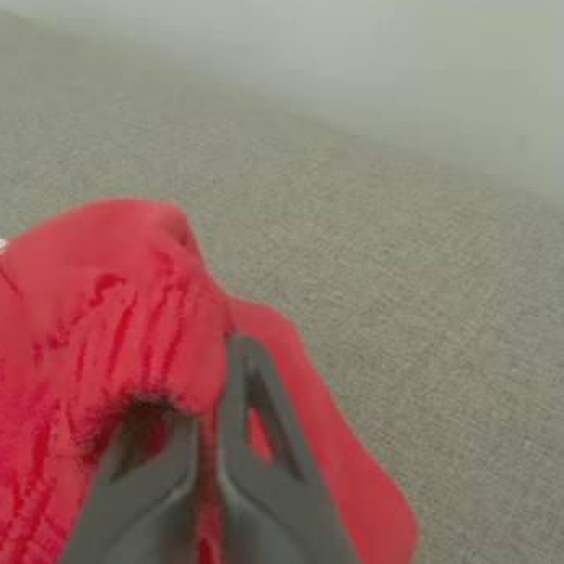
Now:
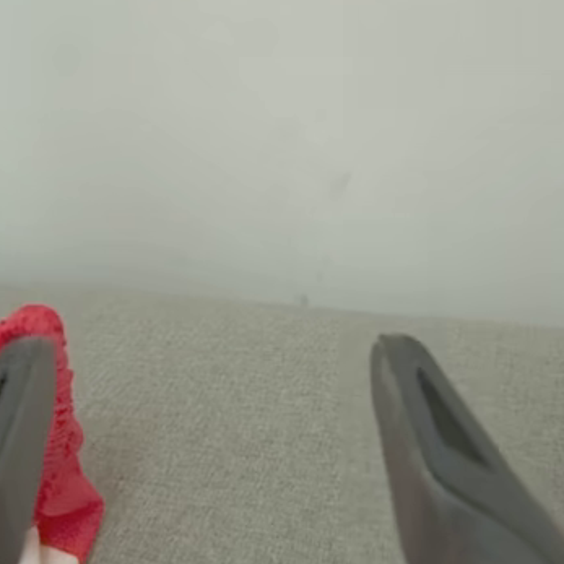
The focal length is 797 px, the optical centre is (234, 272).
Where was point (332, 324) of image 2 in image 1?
out of view
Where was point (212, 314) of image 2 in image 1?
out of view
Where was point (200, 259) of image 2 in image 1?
[549, 143]
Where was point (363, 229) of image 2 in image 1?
out of view
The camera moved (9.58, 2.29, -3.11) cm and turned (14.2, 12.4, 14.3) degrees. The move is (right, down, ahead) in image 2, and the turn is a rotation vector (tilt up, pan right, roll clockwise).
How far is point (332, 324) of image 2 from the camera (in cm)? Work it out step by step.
In image 1: out of view, so can't triangulate
Estimated depth ≈ 36.9 cm
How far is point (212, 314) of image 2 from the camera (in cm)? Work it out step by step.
In image 1: out of view, so can't triangulate
Estimated depth ≈ 38.4 cm
